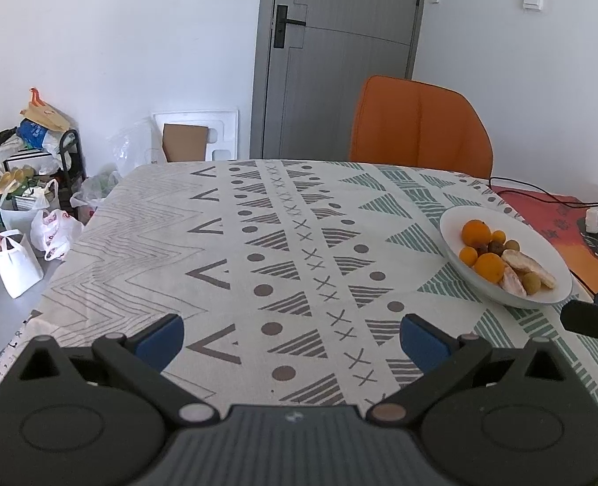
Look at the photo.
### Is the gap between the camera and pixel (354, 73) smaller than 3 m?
Yes

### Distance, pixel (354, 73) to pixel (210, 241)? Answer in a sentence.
I get 1.608 m.

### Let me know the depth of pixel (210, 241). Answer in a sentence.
The depth is 0.369 m.

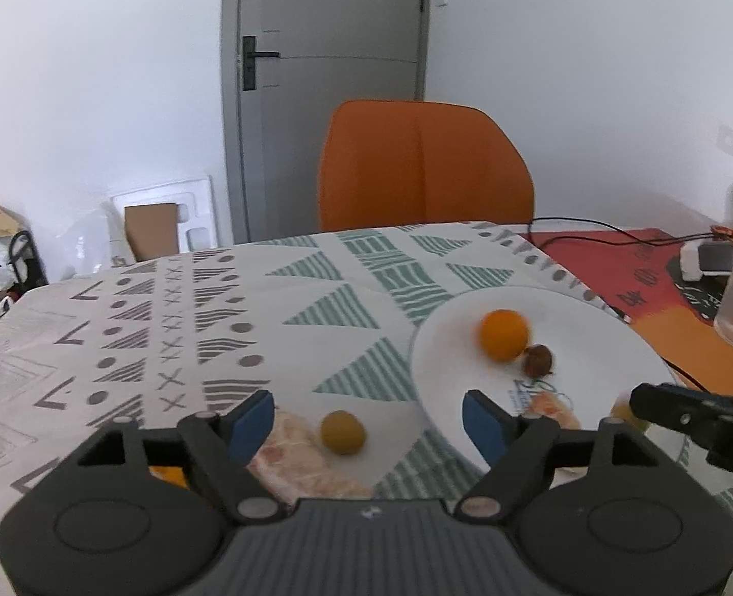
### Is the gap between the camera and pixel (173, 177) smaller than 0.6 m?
No

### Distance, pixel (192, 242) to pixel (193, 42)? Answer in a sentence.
I get 0.878 m.

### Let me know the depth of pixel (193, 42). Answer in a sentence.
The depth is 1.142 m.

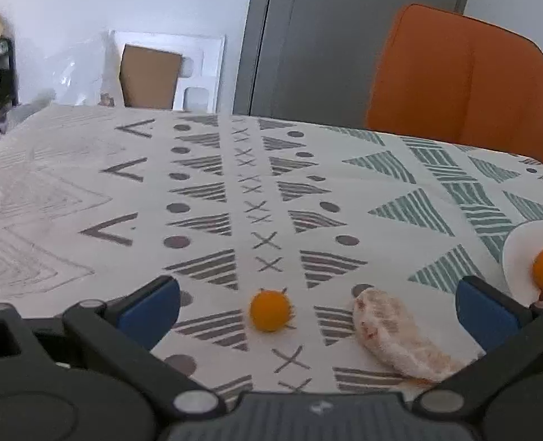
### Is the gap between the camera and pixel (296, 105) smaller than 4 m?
Yes

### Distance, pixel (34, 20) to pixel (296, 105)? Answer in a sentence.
I get 1.196 m.

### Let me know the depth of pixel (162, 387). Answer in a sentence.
The depth is 0.068 m.

